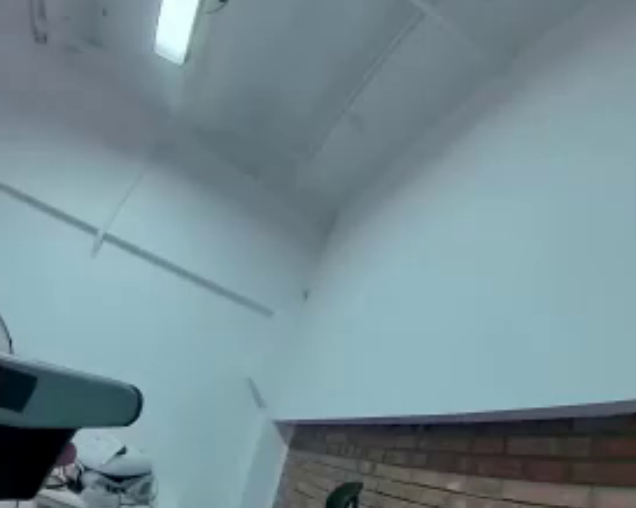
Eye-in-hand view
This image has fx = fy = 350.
Point (448,432) is how far from the camera? Give it in m. Format: JSON -> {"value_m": 0.97}
Point (29,276) is how far from the camera? Give it in m. Format: JSON -> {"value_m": 1.96}
Point (241,308) is how far from the camera? Give it in m. Format: JSON -> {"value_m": 2.46}
